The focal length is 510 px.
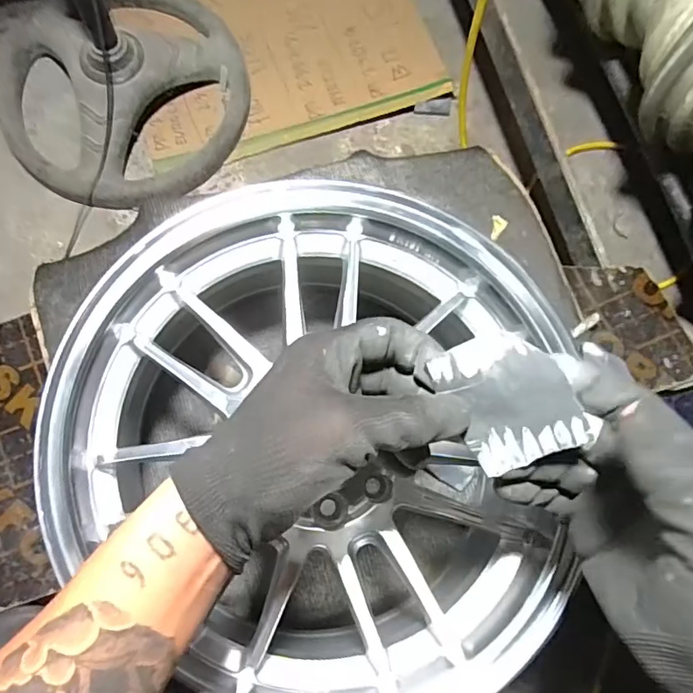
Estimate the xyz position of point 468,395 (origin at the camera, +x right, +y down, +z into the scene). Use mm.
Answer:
(58, 25, 255)

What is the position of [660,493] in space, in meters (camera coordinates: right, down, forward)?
(0.121, 0.058, 0.208)

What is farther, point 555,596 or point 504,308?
point 504,308

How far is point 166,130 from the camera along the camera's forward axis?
2.890 feet

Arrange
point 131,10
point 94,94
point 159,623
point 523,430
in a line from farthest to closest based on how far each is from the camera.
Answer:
1. point 131,10
2. point 94,94
3. point 523,430
4. point 159,623

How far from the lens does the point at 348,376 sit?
25.4cm

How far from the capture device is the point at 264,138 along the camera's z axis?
90.5cm

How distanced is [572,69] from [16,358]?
1.02 meters

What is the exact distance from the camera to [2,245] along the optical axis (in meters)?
0.80

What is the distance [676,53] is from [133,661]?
2.387ft

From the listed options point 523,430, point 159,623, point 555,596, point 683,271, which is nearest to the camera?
point 159,623

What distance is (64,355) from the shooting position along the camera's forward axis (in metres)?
0.36

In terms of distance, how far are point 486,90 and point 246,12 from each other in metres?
0.45

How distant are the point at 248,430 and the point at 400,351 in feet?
0.29

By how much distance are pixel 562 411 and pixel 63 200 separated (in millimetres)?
860

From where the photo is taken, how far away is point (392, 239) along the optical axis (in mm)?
452

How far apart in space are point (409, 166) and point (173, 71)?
451mm

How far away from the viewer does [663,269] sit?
2.929 feet

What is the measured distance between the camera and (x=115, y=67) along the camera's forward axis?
31.41 inches

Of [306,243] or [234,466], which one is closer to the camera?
[234,466]

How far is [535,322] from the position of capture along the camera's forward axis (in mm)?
417

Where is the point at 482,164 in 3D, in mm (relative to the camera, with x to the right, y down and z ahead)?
(170, -230, 706)

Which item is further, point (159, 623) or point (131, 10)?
point (131, 10)
